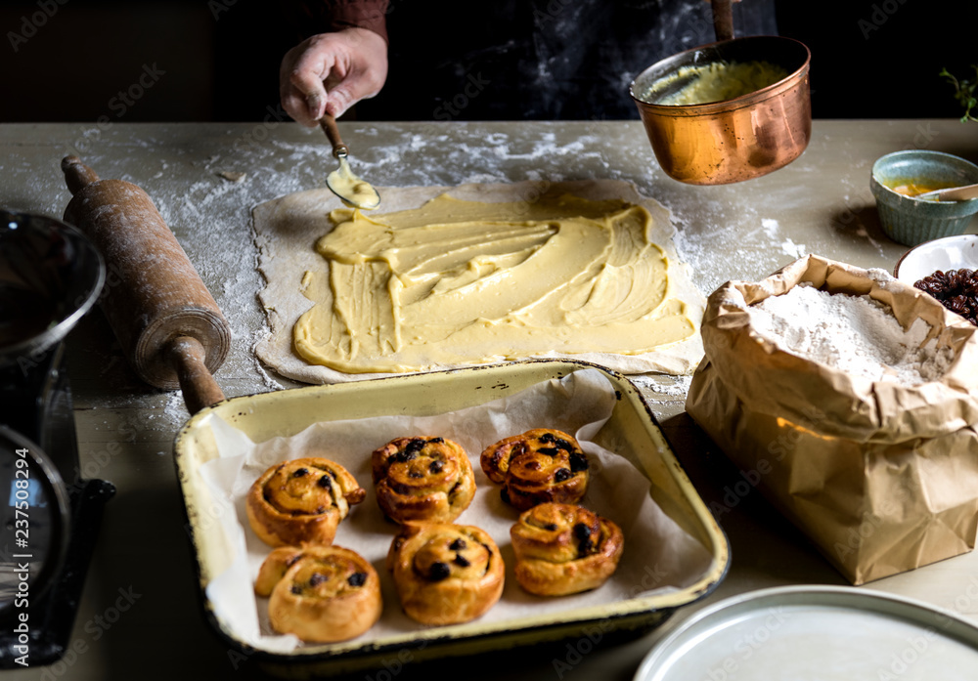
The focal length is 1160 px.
What's the minimum gripper opening that fits around the raisin pastry bun at pixel 320,592 in centimeters? Just the number. 8.3
Check which of the raisin pastry bun at pixel 320,592 and the baking parchment in tray is farther from the camera. baking parchment in tray
Find the depth of the white flour in bag. [centimeters] Just the number. 86.2
Work out how far the custard spread on dough at pixel 487,285 is from the wooden rolling pin at pixel 150,287. [centimeters] Just the number. 33.0
Which is nearer in depth, the custard spread on dough or the wooden rolling pin? wooden rolling pin
